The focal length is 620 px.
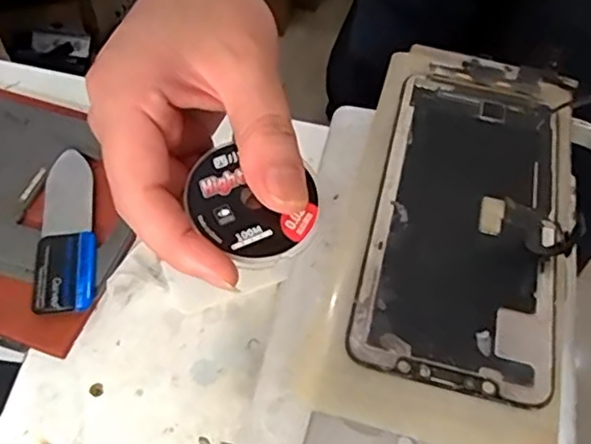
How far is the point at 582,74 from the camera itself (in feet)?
1.68

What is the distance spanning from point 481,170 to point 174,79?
122 millimetres

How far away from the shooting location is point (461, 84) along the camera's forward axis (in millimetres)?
266

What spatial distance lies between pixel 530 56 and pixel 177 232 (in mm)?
423

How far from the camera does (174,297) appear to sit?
0.38 metres

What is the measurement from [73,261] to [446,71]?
24.5 cm

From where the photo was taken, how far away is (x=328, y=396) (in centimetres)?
19.1

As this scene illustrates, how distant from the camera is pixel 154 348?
1.185 ft

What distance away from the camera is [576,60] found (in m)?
0.51

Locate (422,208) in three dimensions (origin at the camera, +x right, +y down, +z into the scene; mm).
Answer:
(47, -5, 229)

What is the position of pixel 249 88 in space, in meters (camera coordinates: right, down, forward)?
(-0.016, -0.048, 0.222)

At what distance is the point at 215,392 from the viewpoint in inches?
13.64

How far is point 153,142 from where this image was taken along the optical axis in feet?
0.69

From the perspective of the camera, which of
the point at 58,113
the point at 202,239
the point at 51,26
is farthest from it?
the point at 51,26

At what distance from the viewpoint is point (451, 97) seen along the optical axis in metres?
0.26

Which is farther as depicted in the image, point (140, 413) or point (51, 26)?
point (51, 26)

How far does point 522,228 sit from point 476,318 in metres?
0.04

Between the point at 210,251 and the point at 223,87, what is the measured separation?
0.06 m

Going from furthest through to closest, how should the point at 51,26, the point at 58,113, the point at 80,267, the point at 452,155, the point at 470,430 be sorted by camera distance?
the point at 51,26
the point at 58,113
the point at 80,267
the point at 452,155
the point at 470,430

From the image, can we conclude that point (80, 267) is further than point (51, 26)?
No

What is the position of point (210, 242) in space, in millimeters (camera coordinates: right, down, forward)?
(-29, 7, 207)

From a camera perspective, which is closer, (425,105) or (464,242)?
(464,242)
